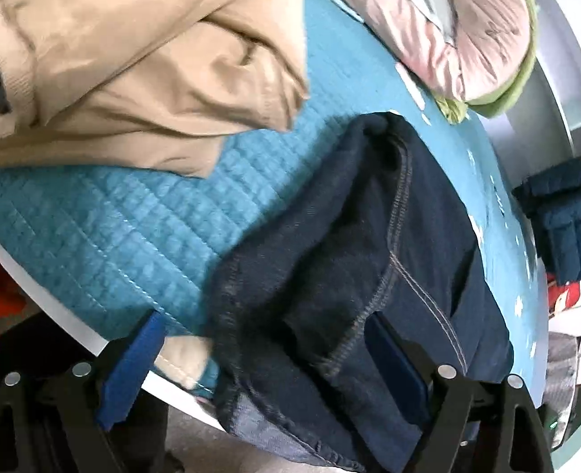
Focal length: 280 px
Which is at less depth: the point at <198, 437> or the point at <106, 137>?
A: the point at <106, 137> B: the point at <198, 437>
A
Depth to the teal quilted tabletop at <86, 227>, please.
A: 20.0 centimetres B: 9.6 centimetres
B
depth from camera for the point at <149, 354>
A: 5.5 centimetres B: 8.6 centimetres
B
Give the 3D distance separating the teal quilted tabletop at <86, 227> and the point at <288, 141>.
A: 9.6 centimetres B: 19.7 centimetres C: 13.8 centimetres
C
